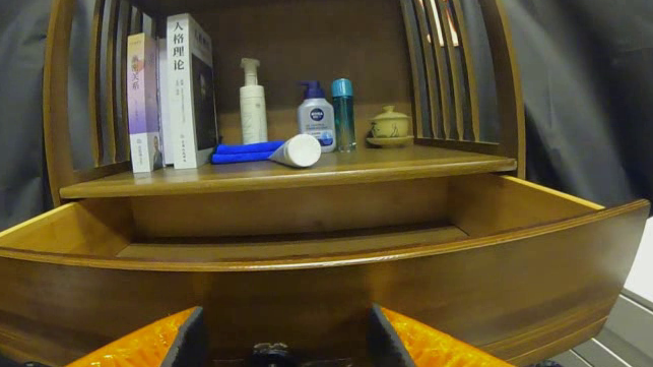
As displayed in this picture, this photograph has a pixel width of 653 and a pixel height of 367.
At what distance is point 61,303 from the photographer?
13.0 cm

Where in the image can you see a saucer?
[389, 143]

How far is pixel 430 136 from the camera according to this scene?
0.591 m

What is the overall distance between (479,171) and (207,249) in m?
0.351

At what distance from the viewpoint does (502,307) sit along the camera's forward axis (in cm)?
15.8

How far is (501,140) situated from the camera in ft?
1.158

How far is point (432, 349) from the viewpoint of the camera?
0.107 meters

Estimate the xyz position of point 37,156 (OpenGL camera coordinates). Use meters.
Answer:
(-0.757, 0.085, -0.629)

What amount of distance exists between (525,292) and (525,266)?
0.021 m

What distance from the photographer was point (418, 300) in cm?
15.0

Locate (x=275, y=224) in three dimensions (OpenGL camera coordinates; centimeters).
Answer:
(-7.1, -6.6, -46.5)

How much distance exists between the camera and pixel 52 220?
248mm

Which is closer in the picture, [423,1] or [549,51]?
[423,1]

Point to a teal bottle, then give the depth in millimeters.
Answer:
(344, 115), 546 millimeters

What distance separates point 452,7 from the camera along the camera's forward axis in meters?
0.394

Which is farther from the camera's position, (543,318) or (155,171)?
(155,171)

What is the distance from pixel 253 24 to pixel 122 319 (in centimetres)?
64.2

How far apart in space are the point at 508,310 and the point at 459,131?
362mm

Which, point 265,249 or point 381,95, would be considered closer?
point 265,249
